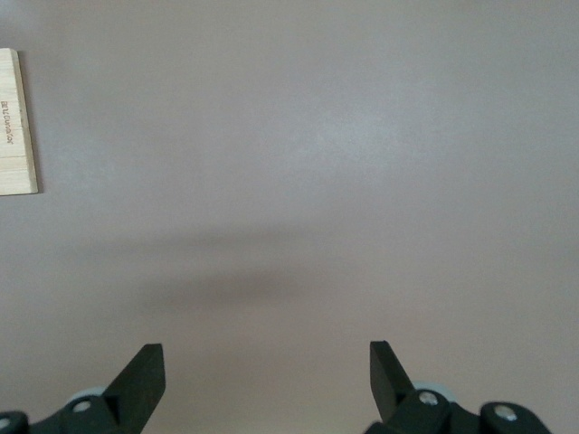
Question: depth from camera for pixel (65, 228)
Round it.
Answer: About 62 centimetres.

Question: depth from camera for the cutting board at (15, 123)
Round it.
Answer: About 58 centimetres.

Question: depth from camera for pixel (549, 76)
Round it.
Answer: About 56 centimetres.

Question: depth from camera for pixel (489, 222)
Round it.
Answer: About 59 centimetres.

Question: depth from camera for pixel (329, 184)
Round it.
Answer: About 59 centimetres.

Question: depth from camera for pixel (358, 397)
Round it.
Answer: About 64 centimetres.

